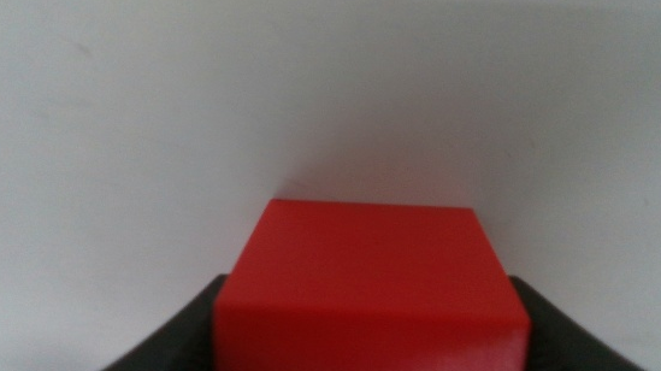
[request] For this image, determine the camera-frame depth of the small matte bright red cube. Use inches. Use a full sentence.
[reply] The estimated depth of the small matte bright red cube from the camera is 3.5 in.
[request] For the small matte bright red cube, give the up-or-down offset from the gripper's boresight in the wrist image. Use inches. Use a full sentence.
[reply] To bring the jaws onto the small matte bright red cube vertically in the wrist view, the gripper should travel 0.8 in up.
